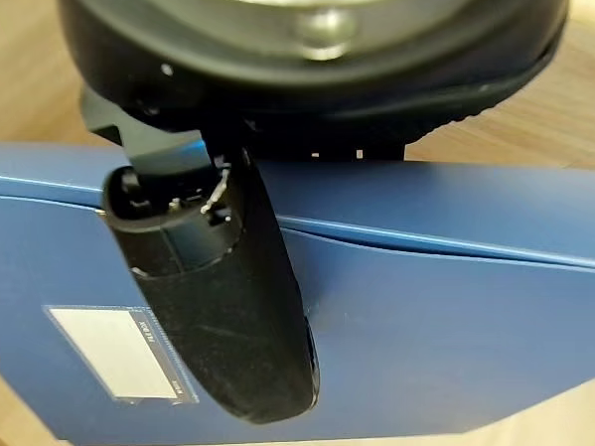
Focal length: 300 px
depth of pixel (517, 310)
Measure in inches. 3 in.
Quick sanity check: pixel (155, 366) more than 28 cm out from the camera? No.
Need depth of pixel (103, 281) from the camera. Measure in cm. 9 cm.
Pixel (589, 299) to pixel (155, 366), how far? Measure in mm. 147 mm.
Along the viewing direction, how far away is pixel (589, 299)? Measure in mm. 71 mm.
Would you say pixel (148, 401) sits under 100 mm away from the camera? No.
